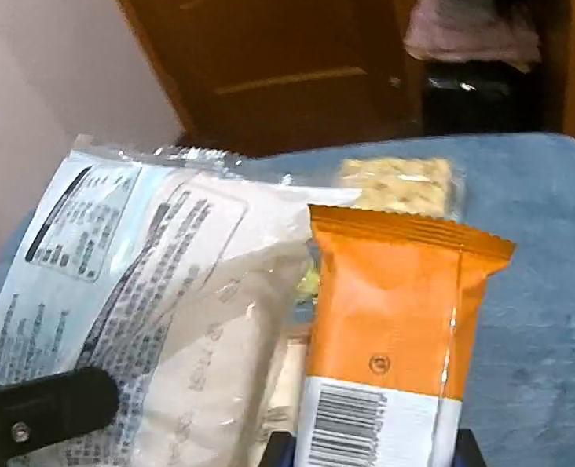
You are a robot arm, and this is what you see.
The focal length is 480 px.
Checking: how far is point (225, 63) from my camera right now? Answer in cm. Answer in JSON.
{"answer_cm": 154.2}

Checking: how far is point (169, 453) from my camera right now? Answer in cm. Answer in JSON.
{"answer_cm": 12.9}

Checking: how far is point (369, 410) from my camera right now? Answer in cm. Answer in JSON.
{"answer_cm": 9.4}

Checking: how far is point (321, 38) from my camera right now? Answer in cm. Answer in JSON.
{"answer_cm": 138.9}

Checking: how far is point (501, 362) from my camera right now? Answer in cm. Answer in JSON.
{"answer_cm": 25.6}

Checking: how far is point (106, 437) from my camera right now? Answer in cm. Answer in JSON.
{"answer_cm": 12.8}

